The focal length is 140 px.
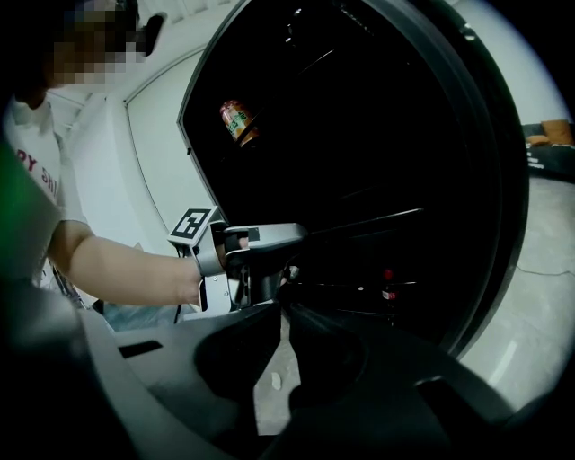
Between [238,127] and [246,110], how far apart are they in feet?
0.146

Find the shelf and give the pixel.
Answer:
(368, 218)

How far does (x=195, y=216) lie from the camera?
0.531 feet

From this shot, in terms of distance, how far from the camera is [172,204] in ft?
2.656

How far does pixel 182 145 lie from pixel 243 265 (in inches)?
43.58

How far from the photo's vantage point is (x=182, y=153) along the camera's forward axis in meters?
0.742

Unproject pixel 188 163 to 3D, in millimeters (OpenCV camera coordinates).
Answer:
(-699, -480, 765)

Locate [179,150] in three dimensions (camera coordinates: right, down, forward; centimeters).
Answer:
(-78.1, -58.3, 73.3)

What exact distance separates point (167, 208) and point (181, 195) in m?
0.168

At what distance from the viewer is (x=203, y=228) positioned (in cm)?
14.7

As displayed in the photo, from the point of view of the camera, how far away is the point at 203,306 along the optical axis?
0.417 feet

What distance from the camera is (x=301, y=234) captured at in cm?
16.7

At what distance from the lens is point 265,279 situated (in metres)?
0.184

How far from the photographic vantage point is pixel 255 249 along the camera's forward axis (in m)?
0.156

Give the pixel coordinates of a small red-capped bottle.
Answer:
(387,287)

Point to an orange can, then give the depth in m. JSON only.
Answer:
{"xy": [235, 122], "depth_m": 0.224}

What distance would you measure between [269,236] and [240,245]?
0.133 ft

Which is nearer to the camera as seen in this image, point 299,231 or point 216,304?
point 216,304
